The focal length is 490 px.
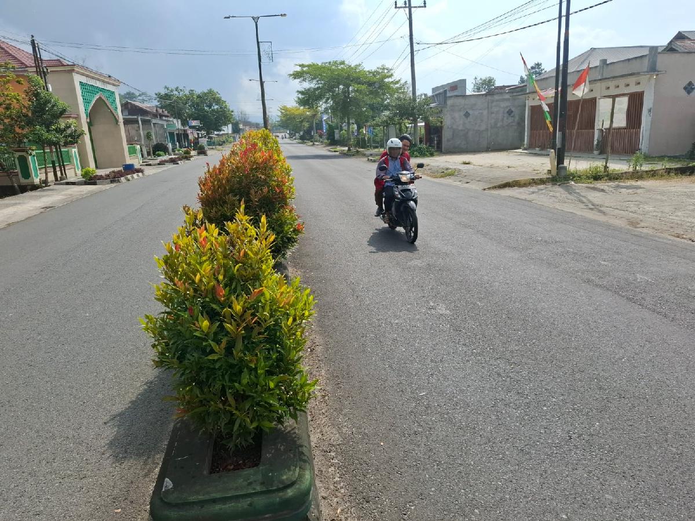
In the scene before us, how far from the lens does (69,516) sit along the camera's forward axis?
97.0 inches

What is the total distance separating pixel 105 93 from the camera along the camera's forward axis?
31.1 meters

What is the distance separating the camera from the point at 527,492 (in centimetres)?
251

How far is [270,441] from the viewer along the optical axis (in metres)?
2.50

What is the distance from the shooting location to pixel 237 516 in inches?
84.6

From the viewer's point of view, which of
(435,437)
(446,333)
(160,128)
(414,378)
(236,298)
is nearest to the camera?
(236,298)

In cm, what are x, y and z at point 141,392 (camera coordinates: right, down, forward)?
(-152, 98, 365)

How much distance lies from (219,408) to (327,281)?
3.79 meters

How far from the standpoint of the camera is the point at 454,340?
4.32 m

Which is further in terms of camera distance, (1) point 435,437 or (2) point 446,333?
(2) point 446,333

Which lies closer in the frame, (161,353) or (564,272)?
(161,353)

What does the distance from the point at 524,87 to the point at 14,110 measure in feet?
123

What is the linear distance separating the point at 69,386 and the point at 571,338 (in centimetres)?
409

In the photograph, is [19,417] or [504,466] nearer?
[504,466]

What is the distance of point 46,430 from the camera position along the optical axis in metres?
3.22

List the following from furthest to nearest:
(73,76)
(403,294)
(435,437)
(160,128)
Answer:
(160,128)
(73,76)
(403,294)
(435,437)

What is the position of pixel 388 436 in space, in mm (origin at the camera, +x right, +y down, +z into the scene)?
(250, 1076, 3023)

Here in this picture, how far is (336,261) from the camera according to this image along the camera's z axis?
704 centimetres

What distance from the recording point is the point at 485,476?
2.63 meters

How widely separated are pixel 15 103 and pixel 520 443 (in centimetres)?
2563

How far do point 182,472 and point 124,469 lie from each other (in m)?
0.72

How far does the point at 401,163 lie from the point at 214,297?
6.71m

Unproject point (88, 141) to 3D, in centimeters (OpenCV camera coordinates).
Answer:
(-1493, -687, 2852)
